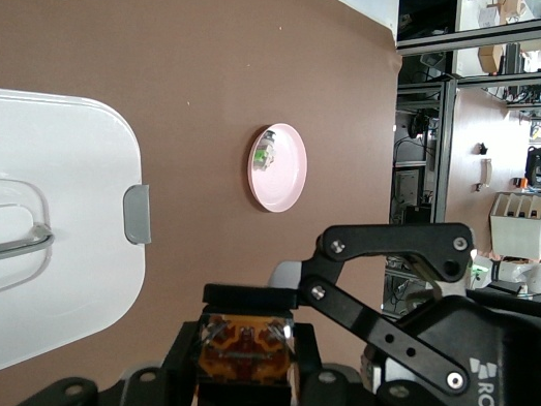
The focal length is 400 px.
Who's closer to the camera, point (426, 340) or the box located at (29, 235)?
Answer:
Point (426, 340)
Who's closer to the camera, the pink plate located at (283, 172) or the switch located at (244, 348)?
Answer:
The switch
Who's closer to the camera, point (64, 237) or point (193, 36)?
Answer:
Point (64, 237)
